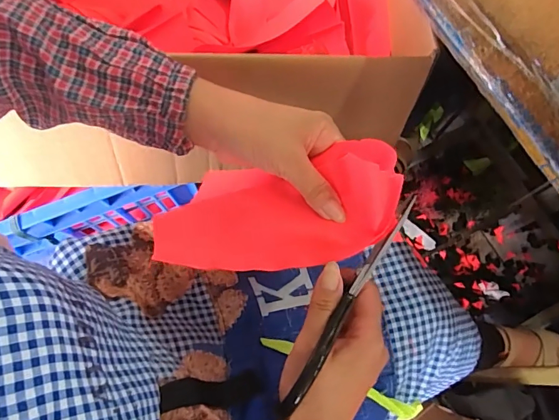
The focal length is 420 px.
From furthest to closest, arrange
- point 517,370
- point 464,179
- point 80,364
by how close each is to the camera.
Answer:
point 464,179, point 517,370, point 80,364

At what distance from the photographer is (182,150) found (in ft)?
1.092

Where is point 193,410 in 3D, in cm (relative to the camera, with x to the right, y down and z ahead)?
(-6.9, 16.2, 34.2)

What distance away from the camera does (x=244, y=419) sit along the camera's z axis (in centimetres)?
40.5

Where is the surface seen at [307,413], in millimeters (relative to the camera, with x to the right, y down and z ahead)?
(19, 137, 284)

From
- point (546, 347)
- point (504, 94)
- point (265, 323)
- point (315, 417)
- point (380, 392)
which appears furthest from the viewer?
point (546, 347)

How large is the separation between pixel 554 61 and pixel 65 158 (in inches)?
19.34

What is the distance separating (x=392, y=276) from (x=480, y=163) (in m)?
0.780

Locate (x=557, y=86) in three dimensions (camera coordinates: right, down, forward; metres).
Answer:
(0.224, -0.099, 0.333)

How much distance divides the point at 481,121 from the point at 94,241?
889 mm

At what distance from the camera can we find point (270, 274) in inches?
17.46

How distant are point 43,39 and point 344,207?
243 millimetres

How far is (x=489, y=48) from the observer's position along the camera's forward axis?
0.346 metres

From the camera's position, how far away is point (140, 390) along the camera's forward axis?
282mm

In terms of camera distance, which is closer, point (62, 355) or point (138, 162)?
point (62, 355)

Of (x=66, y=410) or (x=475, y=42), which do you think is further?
(x=475, y=42)

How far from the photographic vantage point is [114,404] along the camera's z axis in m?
0.248

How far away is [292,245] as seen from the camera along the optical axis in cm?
33.4

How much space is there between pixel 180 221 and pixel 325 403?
17.8cm

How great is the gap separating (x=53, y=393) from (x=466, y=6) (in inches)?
16.15

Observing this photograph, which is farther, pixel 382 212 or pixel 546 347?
pixel 546 347

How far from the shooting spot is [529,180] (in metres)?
0.976

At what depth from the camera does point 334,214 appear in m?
0.323
